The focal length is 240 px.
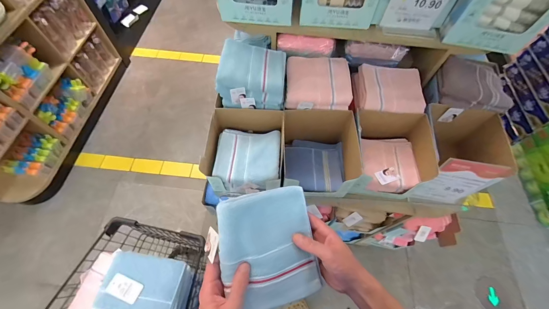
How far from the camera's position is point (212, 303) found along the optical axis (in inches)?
13.41

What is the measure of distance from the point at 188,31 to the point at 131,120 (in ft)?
3.721

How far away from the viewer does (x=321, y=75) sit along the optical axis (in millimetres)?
696

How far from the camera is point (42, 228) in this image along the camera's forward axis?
57.41 inches

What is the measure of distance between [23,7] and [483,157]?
7.111 ft

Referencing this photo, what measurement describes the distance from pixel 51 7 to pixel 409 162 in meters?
2.062

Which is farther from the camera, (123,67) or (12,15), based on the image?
(123,67)

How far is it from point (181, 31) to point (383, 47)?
2258mm

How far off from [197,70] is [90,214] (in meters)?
1.401

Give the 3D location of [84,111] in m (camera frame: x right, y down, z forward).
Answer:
(-1.340, -0.301, 1.698)

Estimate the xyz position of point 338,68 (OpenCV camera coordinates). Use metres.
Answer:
(0.195, -0.263, 0.733)

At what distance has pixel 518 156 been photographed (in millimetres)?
1671

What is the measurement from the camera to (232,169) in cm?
66.9

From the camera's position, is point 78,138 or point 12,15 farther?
point 78,138

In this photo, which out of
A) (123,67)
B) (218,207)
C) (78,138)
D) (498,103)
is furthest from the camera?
(123,67)

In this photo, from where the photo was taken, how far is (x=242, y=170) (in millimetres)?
668

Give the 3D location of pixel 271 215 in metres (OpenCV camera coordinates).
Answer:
(-0.004, 0.101, 0.398)

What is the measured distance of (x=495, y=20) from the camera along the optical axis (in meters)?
0.587

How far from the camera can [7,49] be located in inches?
50.63

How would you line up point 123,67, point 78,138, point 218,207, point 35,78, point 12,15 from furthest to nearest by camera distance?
point 123,67, point 78,138, point 35,78, point 12,15, point 218,207

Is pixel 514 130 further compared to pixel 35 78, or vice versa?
pixel 514 130

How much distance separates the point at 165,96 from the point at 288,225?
6.628ft

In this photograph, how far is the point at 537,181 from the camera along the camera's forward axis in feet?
5.174
